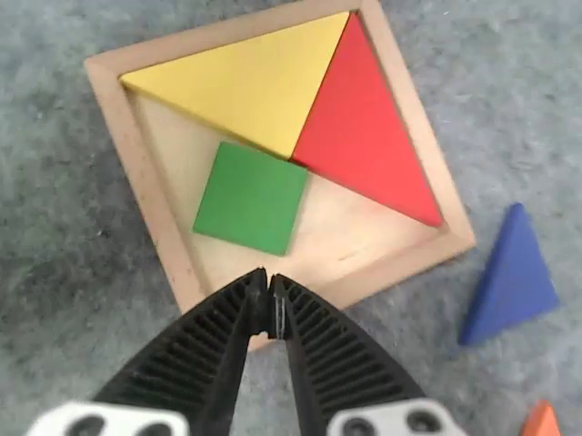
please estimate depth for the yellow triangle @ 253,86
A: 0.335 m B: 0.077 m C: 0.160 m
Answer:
C: 0.160 m
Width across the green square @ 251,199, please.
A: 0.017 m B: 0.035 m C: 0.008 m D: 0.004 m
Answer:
B: 0.035 m
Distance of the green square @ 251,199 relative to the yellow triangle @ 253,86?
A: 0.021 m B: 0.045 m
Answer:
B: 0.045 m
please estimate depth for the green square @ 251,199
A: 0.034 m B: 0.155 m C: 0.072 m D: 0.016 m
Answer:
B: 0.155 m
